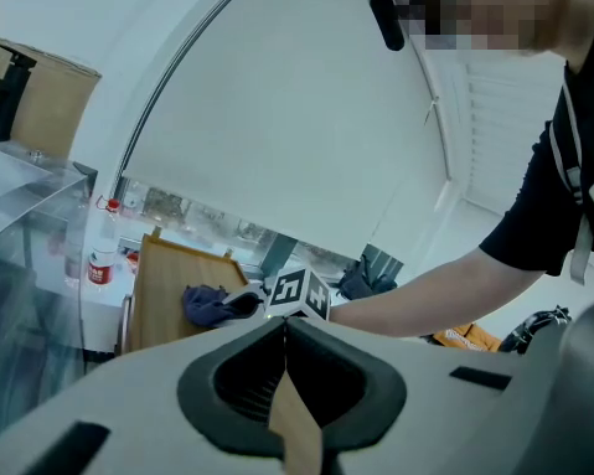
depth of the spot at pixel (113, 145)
It's roughly 12.5 in from the lens.
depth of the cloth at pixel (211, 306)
It's roughly 11.1 in from the lens.
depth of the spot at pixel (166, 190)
It's roughly 22.9 in from the lens.
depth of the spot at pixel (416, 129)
It's roughly 56.9 in from the lens.
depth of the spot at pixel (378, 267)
It's roughly 96.2 in from the lens.
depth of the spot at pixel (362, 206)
It's roughly 54.6 in from the lens.
